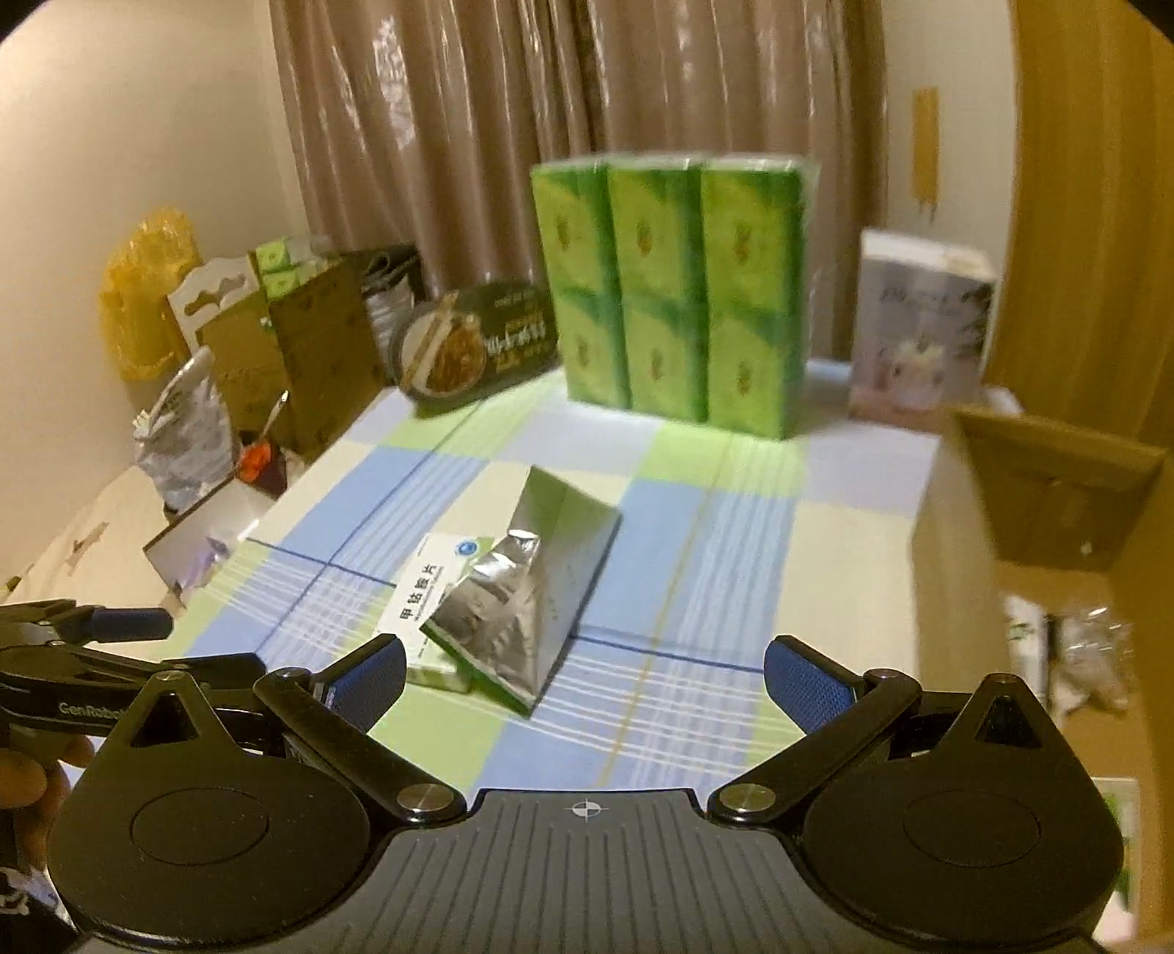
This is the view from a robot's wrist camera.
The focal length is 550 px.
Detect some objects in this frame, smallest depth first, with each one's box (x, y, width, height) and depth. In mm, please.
silver foil pouch: [423, 467, 196, 248]; 330 mm
green tissue pack: [701, 156, 111, 283]; 377 mm
white printed box: [375, 534, 118, 158]; 394 mm
green tissue pack: [608, 154, 98, 150]; 409 mm
white printed box: [850, 230, 146, 201]; 413 mm
green tissue pack: [531, 156, 99, 252]; 454 mm
green tissue pack: [623, 296, 85, 126]; 497 mm
dark oval food container: [388, 281, 170, 130]; 592 mm
yellow plastic bag: [99, 208, 103, 174]; 1064 mm
brown cardboard box: [197, 262, 187, 199]; 1124 mm
white chair: [167, 256, 93, 98]; 1131 mm
brown curtain: [271, 0, 612, 357]; 1262 mm

